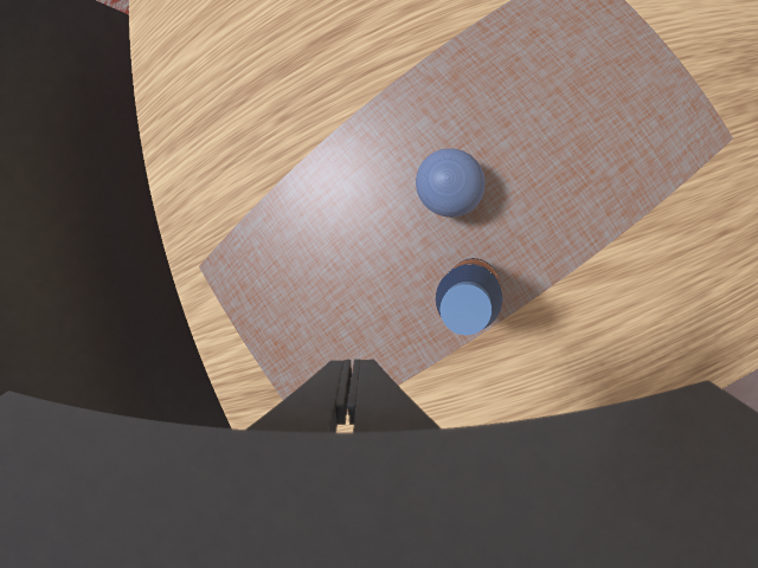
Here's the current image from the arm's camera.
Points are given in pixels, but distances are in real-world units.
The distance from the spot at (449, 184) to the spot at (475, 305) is 0.10m.
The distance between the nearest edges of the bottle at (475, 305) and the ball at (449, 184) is 0.04m.
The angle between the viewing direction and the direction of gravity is 18°.
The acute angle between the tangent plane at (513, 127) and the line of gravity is 90°.
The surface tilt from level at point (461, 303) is 0°.
